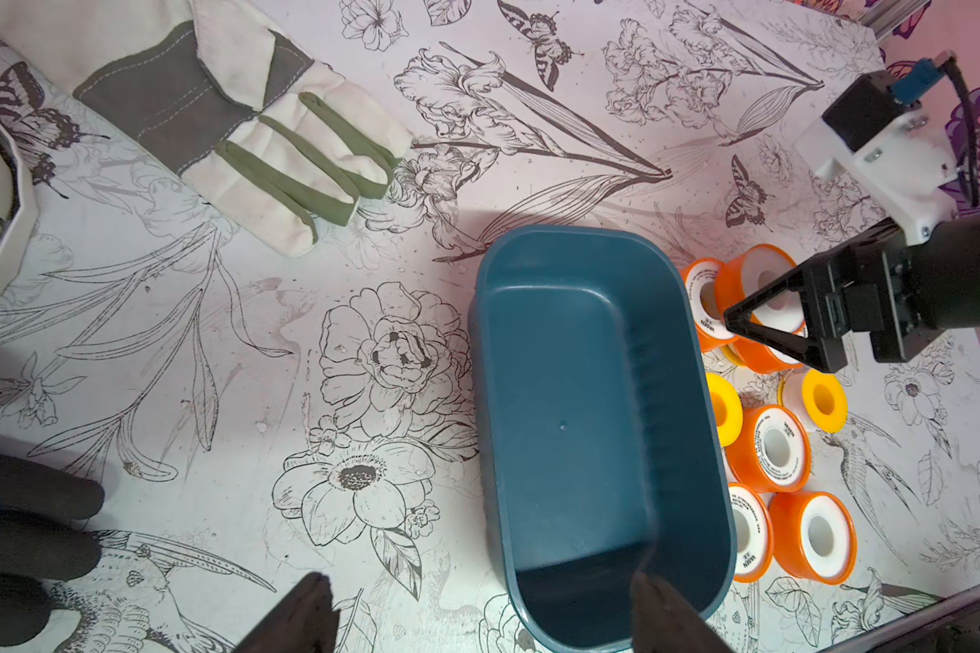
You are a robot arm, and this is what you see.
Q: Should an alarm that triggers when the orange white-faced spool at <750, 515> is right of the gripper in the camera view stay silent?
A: No
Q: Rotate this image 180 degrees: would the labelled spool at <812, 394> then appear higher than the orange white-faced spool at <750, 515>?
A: No
